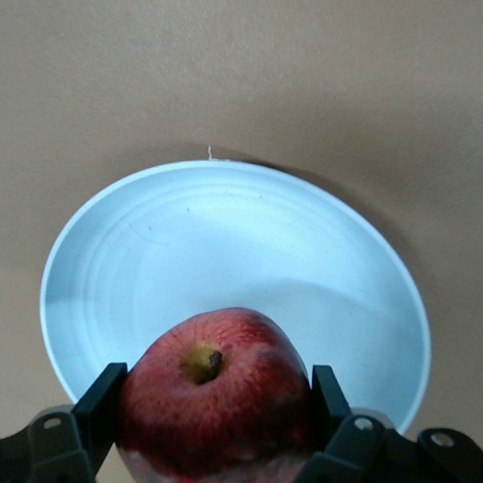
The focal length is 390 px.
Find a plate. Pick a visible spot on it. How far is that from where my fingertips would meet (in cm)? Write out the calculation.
Where the fingertips would meet: at (219, 393), depth ~ 16.4 cm
Plate: at (183, 238), depth ~ 19.9 cm
Forward = object depth - fingertip depth = 19.9 - 16.4 = 3.5 cm
Right of the fingertips ~ -2.0 cm
Down from the fingertips ~ -6.6 cm
Total distance = sqrt(forward**2 + right**2 + down**2) = sqrt(3.5**2 + (-2.0)**2 + (-6.6)**2) = 7.7 cm
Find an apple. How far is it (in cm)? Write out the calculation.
Location: (214, 403)
Opposite edges: (120, 395), (310, 395)
Apparent size = 310 - 120 = 190 px
Physical size ~ 6.7 cm
Distance from the camera = focal length * physical size / apparent size = 390 * 6.7 / 190 = 13.8 cm
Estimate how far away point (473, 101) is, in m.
0.16
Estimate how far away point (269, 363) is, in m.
0.14
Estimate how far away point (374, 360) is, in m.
0.20
